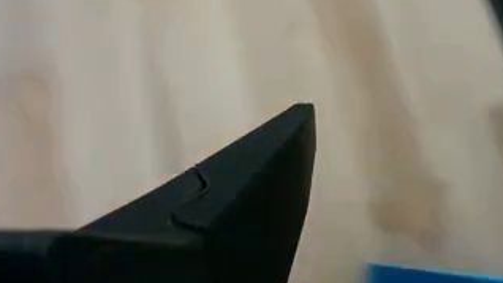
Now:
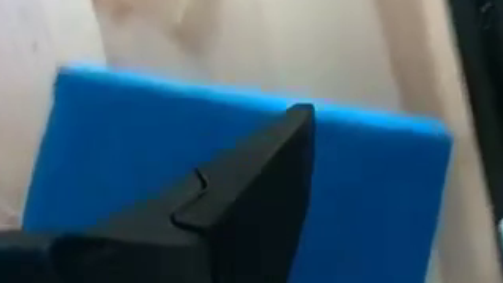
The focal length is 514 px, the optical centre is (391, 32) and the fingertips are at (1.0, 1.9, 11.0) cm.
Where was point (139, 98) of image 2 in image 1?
[416, 280]
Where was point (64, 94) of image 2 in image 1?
[374, 279]
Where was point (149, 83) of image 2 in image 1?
[418, 268]
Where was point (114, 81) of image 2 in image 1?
[401, 267]
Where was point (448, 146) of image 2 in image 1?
out of view
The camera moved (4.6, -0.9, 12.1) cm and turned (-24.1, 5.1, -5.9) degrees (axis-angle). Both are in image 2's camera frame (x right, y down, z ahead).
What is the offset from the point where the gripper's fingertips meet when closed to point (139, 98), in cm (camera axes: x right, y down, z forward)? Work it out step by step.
Same point in image 1: (416, 280)
Lens distortion: small
With the camera's turn undone = (416, 280) rotated by (24.1, -5.1, 5.9) degrees = (357, 46)
Parallax in x = 357 − 139 = 218 px
Pixels from centre = 357 − 391 = -34 px
Depth = (focal length × move right − pixels from centre × move ahead) / parallax = (514 × 4.6 − (-34) × 12.1) / 218 = (2364.4 − (-411.4)) / 218 = 2775.8 / 218 = 12.7 cm
Right of the camera = (x − centre x) × depth / focal length = (139 − 391) × 12.7 / 514 = -6.2 cm
Down from the camera = (y − centre y) × depth / focal length = (98 − 32) × 12.7 / 514 = 1.6 cm
From the fingertips = (right, down, depth) − fingertips = (-6.2, 1.6, 12.7) − (1.0, 1.9, 11.0) = (-7.2, -0.3, 1.7) cm
Between the fingers? no
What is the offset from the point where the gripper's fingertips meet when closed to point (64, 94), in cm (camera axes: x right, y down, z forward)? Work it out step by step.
Same point in image 1: (374, 279)
Lens distortion: small
With the camera's turn undone = (374, 279) rotated by (24.1, -5.1, 5.9) degrees = (319, 42)
Parallax in x = 319 − 64 = 255 px
Pixels from centre = 319 − 391 = -72 px
Depth = (focal length × move right − pixels from centre × move ahead) / parallax = (514 × 4.6 − (-72) × 12.1) / 255 = (2364.4 − (-871.2)) / 255 = 3235.6 / 255 = 12.7 cm
Right of the camera = (x − centre x) × depth / focal length = (64 − 391) × 12.7 / 514 = -8.1 cm
Down from the camera = (y − centre y) × depth / focal length = (94 − 32) × 12.7 / 514 = 1.5 cm
From the fingertips = (right, down, depth) − fingertips = (-8.1, 1.5, 12.7) − (1.0, 1.9, 11.0) = (-9.1, -0.4, 1.7) cm
Between the fingers? no
